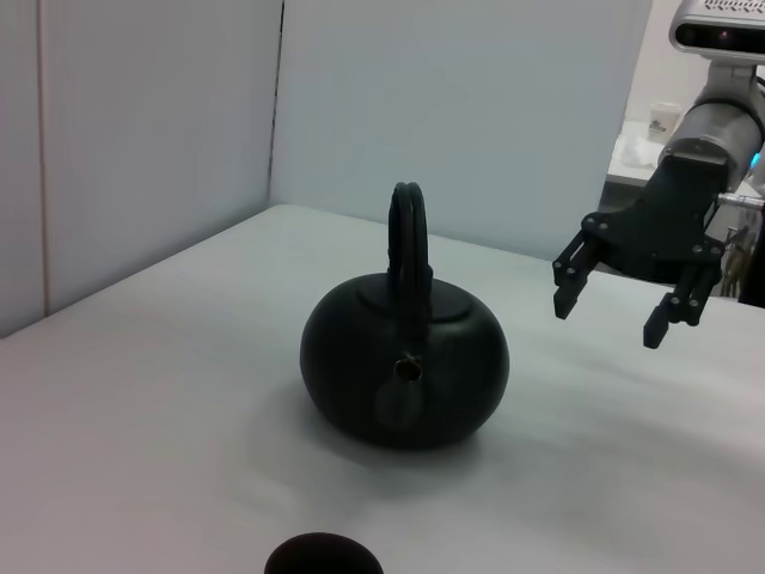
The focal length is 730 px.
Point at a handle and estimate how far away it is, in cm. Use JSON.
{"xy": [410, 274], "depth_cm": 40.4}
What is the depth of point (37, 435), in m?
0.420
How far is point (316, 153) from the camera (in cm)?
88.9
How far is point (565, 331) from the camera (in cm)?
65.7
